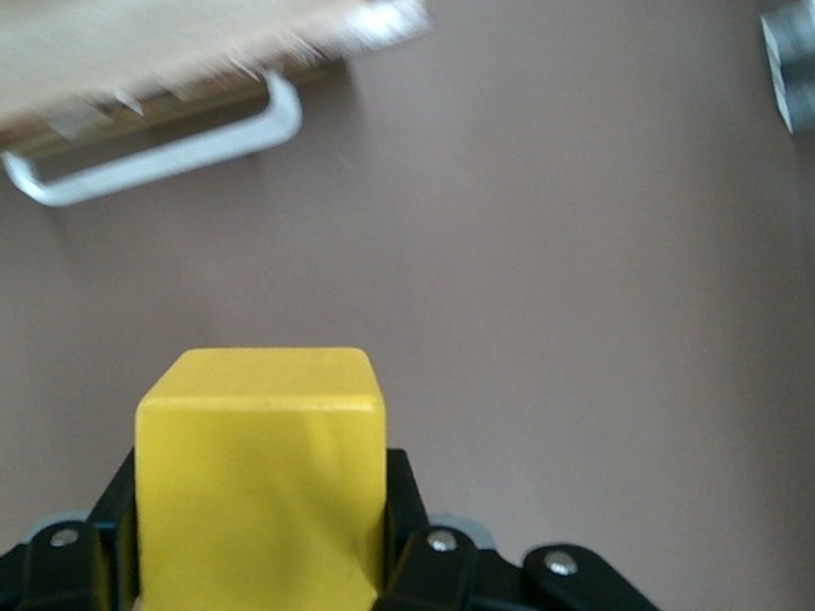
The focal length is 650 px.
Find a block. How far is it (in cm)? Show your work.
Location: (258, 441)
Edge pixels: (136, 492), (384, 492)
Size in the image = 384 - 136 = 248 px
Real size ≈ 5.0 cm
Depth = focal length * real size / size in the image = 650 * 5.0 / 248 = 13.1 cm
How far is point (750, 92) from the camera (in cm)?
54.2
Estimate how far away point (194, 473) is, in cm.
12.9
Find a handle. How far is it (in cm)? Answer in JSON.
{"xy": [276, 124], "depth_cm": 37.1}
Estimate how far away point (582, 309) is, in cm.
55.6
